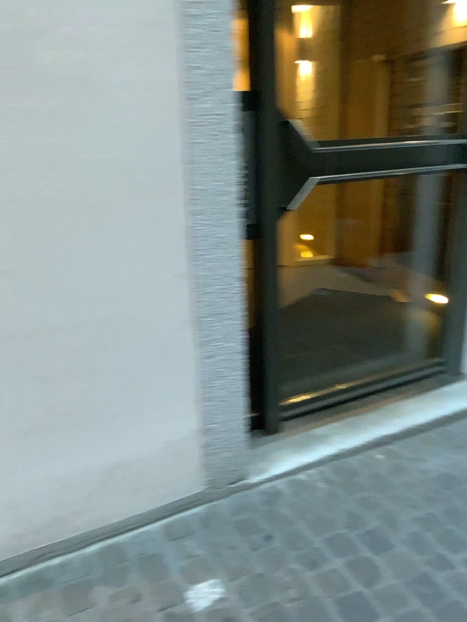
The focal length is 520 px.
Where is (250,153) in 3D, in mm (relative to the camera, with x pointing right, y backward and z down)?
(53, -1539, -449)

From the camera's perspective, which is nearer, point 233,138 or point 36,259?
point 36,259

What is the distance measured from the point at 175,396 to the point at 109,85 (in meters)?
0.89

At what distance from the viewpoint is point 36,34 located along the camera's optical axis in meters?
1.17

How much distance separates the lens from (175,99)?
135cm

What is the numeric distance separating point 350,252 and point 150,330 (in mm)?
3541

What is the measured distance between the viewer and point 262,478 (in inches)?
73.0

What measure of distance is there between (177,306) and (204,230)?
23 centimetres

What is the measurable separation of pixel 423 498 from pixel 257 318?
0.86m

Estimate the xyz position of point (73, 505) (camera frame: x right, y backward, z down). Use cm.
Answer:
(-47, -154, 60)

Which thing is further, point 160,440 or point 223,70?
point 160,440

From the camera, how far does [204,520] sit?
169 centimetres

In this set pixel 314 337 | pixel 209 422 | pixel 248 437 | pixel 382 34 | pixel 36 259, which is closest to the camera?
pixel 36 259

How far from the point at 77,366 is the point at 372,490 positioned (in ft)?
3.68

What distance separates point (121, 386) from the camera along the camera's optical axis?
150 centimetres

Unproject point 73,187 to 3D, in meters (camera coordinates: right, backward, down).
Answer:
(-0.40, -1.30, -0.29)

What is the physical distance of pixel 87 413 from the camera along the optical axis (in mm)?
1479

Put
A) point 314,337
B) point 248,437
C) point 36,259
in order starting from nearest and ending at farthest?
point 36,259 → point 248,437 → point 314,337

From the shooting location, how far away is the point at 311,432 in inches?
82.4

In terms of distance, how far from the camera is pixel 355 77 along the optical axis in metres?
4.52

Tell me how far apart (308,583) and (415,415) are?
3.31 feet

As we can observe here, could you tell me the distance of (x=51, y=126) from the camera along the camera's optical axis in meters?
1.24
